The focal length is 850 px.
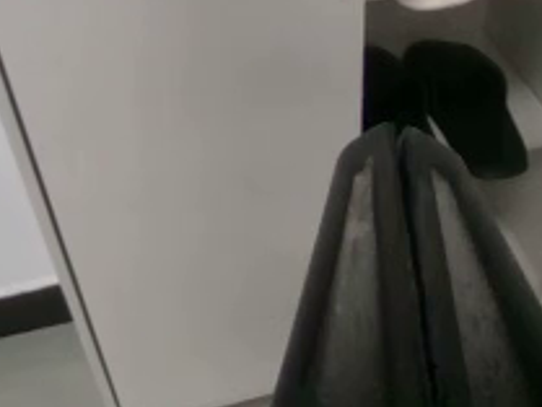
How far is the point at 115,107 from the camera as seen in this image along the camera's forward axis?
0.58 metres

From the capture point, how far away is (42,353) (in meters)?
1.12

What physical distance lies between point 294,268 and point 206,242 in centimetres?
9.6

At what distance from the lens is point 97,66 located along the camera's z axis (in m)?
0.55

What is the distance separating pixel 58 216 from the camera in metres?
0.63

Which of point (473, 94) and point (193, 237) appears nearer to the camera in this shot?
point (193, 237)

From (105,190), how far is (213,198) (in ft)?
0.28

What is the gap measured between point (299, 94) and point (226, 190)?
0.10 m

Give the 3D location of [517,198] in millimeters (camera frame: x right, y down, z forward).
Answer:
(286, -6, 975)

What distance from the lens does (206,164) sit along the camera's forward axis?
64.4 cm

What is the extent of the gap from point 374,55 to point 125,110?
389 mm

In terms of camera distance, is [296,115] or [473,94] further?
[473,94]

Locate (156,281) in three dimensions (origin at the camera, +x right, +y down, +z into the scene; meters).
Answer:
(-0.095, 0.064, 0.720)

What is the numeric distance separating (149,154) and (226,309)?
8.22 inches

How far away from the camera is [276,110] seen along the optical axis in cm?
62.7

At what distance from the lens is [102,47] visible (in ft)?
1.79

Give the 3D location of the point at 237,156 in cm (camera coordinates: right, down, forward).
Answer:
(-2.5, -3.6, 64.7)

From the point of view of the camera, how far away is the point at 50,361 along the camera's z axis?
43.58 inches

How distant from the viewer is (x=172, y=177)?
641 mm

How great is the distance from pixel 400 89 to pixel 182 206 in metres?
0.31
